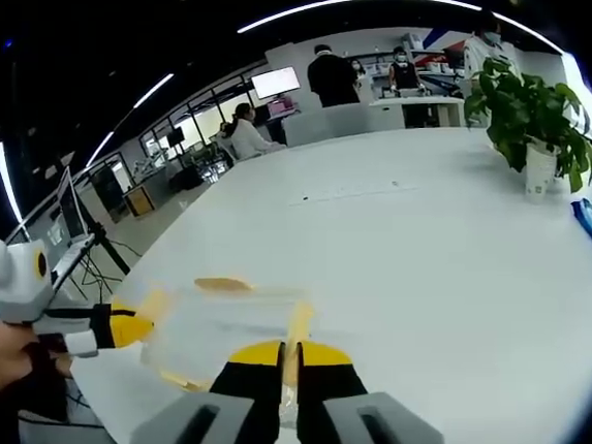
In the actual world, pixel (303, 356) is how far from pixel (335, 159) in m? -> 0.672
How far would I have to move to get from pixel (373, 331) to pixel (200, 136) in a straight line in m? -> 5.333
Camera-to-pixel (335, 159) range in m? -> 0.689
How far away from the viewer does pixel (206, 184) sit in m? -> 3.850
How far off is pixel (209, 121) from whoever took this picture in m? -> 4.345
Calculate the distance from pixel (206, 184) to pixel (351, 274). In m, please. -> 4.071
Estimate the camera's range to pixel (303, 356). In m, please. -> 0.086
